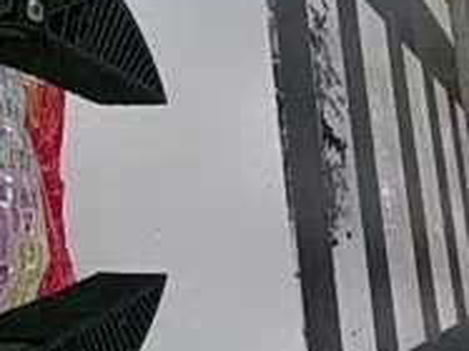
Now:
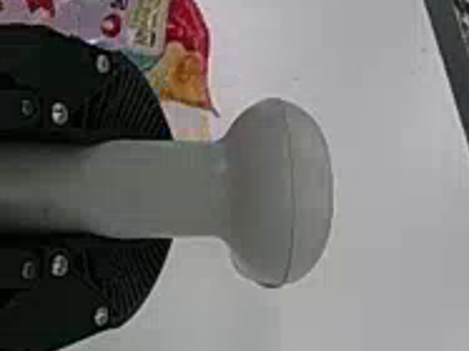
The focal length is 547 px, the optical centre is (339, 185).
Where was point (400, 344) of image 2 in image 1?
out of view
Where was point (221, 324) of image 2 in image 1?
out of view
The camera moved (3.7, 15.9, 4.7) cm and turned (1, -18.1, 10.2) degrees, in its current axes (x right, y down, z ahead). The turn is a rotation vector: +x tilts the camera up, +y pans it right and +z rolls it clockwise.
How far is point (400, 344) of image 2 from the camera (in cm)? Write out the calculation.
Match in image 1: out of view, so can't triangulate
Depth by eye ≈ 38.3 cm
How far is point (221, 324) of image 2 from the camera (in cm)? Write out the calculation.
Match in image 1: out of view, so can't triangulate
Depth by eye ≈ 29.0 cm
